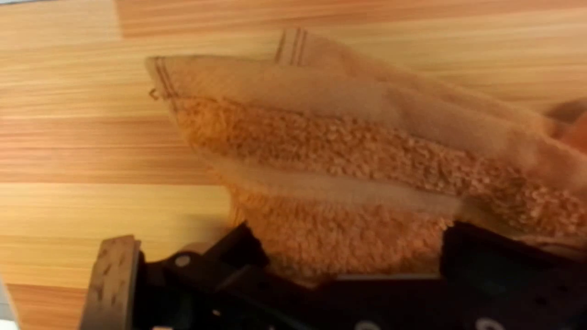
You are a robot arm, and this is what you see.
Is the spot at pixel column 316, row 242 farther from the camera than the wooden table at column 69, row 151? No
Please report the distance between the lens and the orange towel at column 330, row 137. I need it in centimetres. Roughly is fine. 12 centimetres
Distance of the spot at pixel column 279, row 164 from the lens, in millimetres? 129 millimetres
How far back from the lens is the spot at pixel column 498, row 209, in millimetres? 119 millimetres
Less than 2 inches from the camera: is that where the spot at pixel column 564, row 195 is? No
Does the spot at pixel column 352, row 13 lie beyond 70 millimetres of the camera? Yes
